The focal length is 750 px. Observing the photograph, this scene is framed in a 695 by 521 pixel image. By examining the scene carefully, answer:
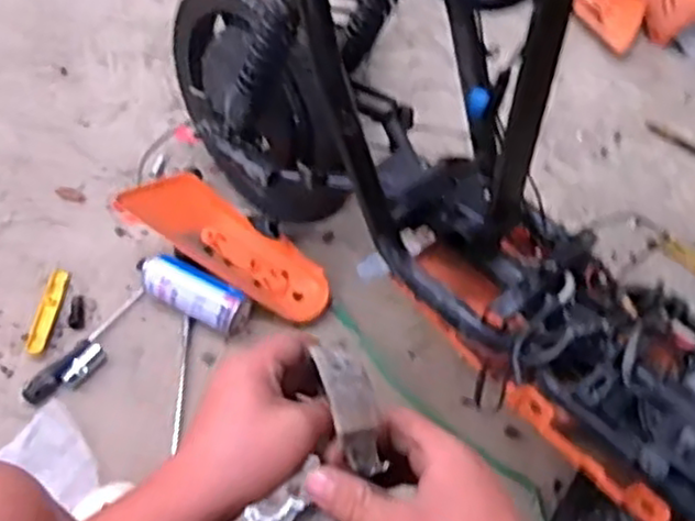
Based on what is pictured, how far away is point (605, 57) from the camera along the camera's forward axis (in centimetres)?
158.3

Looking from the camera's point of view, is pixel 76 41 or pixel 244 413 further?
pixel 76 41

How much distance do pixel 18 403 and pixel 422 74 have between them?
1034 mm

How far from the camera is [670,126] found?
4.982ft

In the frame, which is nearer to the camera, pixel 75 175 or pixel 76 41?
pixel 75 175

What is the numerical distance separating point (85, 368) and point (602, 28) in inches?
49.05

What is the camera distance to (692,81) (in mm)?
1571

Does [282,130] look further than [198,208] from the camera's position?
No

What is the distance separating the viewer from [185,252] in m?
1.185

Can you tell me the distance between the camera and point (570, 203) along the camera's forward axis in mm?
1359

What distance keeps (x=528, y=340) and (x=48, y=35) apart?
1.233 metres

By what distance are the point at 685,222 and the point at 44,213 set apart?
1125 millimetres

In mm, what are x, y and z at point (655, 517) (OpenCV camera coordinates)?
(312, 260, 770)

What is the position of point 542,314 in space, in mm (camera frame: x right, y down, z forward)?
(224, 62, 866)

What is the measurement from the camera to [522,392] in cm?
83.3

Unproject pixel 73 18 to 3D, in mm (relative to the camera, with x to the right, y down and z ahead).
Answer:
(-596, -527, 1595)

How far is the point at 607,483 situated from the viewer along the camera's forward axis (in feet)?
2.618

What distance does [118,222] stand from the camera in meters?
1.276

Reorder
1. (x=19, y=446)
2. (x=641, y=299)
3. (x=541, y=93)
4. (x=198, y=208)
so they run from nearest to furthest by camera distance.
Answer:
1. (x=541, y=93)
2. (x=641, y=299)
3. (x=19, y=446)
4. (x=198, y=208)

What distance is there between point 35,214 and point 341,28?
0.635 metres

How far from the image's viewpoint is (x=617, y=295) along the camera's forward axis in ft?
2.933

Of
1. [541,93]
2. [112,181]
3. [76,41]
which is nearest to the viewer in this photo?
[541,93]

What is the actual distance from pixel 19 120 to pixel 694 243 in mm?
1254
